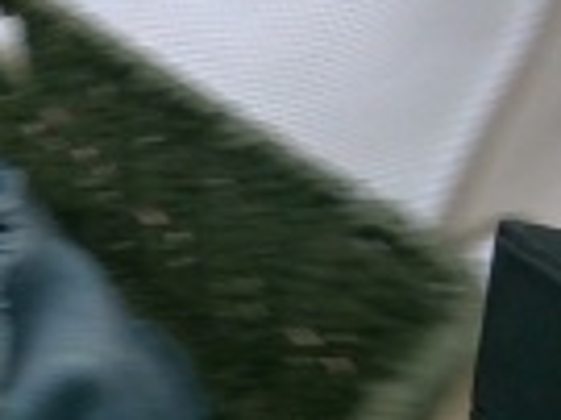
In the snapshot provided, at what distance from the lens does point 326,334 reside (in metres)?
0.241

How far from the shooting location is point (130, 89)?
240 millimetres

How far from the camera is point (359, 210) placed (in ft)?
0.684

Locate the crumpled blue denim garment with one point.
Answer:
(27, 397)

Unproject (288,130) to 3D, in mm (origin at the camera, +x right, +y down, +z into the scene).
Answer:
(2, -28, 325)

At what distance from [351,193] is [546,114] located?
0.178m

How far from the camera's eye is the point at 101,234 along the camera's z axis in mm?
292

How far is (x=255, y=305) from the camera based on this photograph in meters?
0.256

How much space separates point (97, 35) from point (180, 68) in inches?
3.99

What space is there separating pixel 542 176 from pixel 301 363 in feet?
0.448

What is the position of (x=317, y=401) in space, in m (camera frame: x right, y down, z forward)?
(0.009, 0.054, 0.262)

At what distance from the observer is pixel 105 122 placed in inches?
10.10

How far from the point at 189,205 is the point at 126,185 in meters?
0.025

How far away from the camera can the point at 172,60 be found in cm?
34.0

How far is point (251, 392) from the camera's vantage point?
0.929 feet
